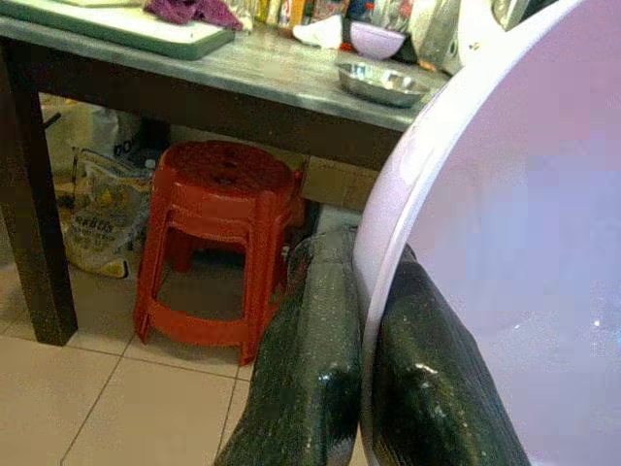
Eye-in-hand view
[INFO] the spot at pixel [109, 427] observed depth: 83 centimeters
[INFO] the spot at pixel [386, 250]–the spot at pixel [335, 121] distance: 52 centimeters
[INFO] depth at the spot at pixel [335, 121]: 56 centimeters
[INFO] the spot at pixel [297, 118] depth: 57 centimeters
[INFO] range the spot at pixel [297, 118] to the spot at pixel [187, 158]: 40 centimeters
[INFO] depth reading for the spot at pixel [360, 42]: 96 centimeters
[INFO] distance the spot at pixel [83, 344] to the spot at pixel [109, 427]: 23 centimeters
[INFO] range to the spot at pixel [386, 250]: 6 centimeters
